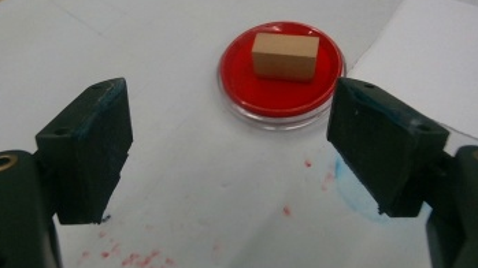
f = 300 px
For a two-finger grasp, how wide is the small tan block @ (284, 55)?
a: 0.052m
b: 0.035m
c: 0.078m
Answer: b: 0.035m
please estimate depth for the small tan block @ (284, 55)
a: 0.061m
b: 0.100m
c: 0.166m
d: 0.037m
Answer: c: 0.166m
Quick check: width of the round red dish @ (277, 99)?
a: 0.075m
b: 0.131m
Answer: a: 0.075m
If I'm looking through this camera, how far away is the round red dish @ (277, 99)?
a: 0.053m
b: 0.175m
c: 0.096m
d: 0.317m
Answer: b: 0.175m
what depth is the paper sheet @ (438, 69) at
a: 0.070m
b: 0.181m
c: 0.113m
Answer: b: 0.181m
